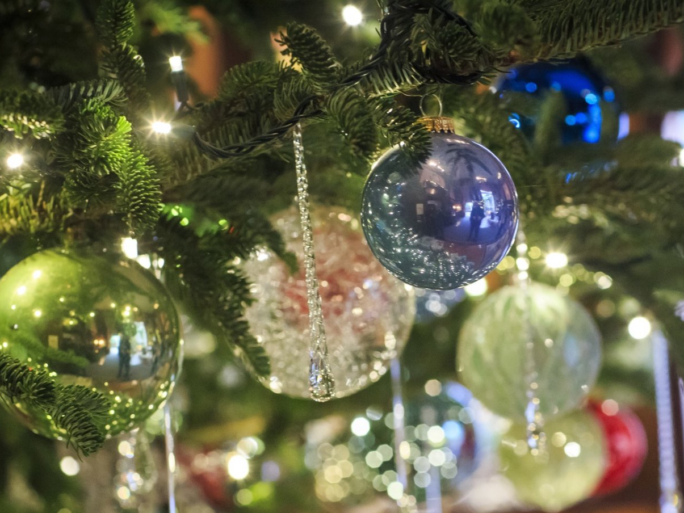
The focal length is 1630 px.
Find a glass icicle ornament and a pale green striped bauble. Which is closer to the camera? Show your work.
Glass icicle ornament: at (311, 279), depth: about 79.3 cm
Pale green striped bauble: at (545, 354), depth: about 102.7 cm
Depths: 79.3 < 102.7
Answer: glass icicle ornament
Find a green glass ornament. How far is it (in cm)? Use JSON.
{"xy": [88, 331], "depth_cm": 81.2}
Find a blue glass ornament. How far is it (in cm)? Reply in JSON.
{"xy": [441, 214], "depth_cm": 76.5}
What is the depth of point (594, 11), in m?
0.690
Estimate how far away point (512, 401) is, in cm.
104.3
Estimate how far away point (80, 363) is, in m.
0.811
